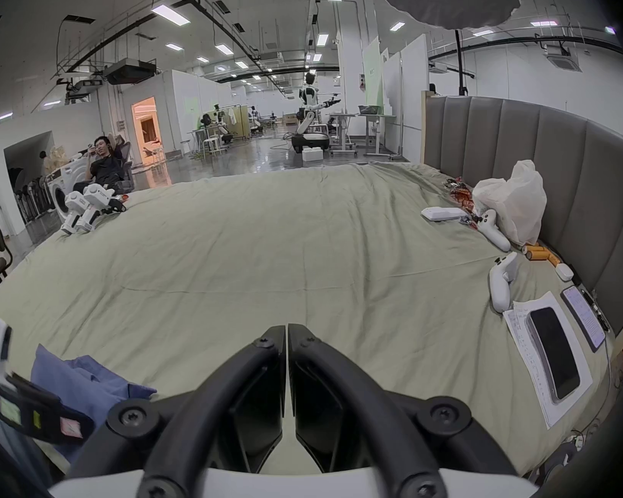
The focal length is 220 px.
[INFO] camera range to the spot at (159, 109): 4.539 m
[INFO] nearer of the spot at (349, 94) and the spot at (387, 296): The spot at (387, 296)
[INFO] the spot at (307, 103) vs the spot at (150, 225) nearer: The spot at (150, 225)
[INFO] the spot at (228, 354) z distance from camera: 0.238 m
